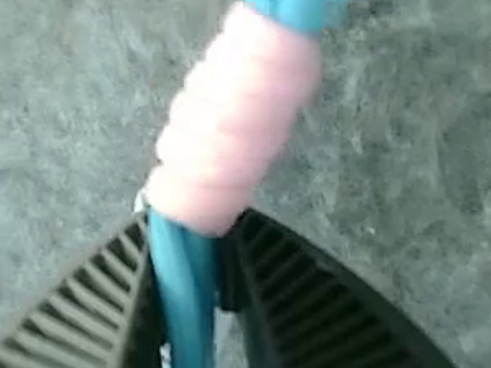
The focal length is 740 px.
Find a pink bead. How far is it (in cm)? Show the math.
Pixel: (242, 99)
Edges: (174, 221), (282, 27)
Size in pixels = √((282 − 174)² + (221 − 27)²) = 222 px
Physical size ≈ 3.3 cm
Distance from the camera = focal length × physical size / size in pixels = 740 × 3.3 / 222 = 11.0 cm
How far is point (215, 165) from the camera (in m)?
0.11
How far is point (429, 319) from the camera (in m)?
0.18
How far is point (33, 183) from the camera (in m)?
0.20
